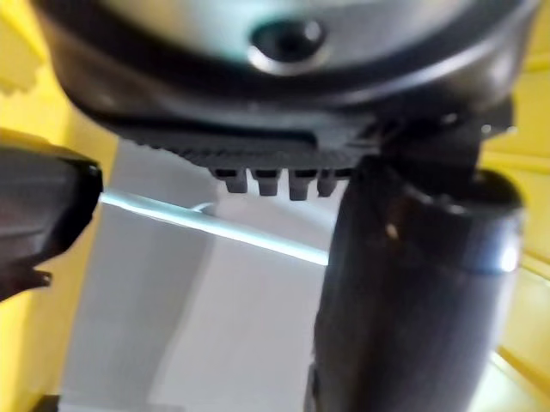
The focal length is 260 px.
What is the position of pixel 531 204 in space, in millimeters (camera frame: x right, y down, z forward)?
(181, -11, 188)

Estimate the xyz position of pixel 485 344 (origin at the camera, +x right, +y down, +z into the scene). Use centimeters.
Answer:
(3.7, 2.3, 4.8)

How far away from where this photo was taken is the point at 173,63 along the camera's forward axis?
0.046 m

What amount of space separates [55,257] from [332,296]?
114mm

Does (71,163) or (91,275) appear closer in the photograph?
(71,163)

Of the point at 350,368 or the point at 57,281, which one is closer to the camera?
the point at 350,368

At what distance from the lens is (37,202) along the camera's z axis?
0.293ft

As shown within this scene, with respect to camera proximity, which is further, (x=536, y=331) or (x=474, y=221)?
(x=536, y=331)

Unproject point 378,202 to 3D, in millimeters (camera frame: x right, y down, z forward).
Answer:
(19, -4, 54)

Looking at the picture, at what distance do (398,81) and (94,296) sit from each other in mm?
248

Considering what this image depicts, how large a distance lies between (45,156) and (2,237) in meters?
0.030

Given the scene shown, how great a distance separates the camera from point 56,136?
107 millimetres

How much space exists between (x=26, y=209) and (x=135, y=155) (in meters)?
0.102

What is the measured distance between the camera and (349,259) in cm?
6.1

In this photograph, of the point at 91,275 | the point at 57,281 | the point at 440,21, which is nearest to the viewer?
the point at 440,21

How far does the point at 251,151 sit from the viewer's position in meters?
0.066

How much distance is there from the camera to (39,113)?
0.095m

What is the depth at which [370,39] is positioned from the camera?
44 mm

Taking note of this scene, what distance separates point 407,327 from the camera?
0.165 ft

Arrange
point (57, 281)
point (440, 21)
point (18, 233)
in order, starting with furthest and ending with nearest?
1. point (57, 281)
2. point (18, 233)
3. point (440, 21)

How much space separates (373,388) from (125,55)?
8.1 cm

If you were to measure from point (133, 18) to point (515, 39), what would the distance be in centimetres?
6.4

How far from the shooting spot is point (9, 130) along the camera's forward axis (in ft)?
0.293
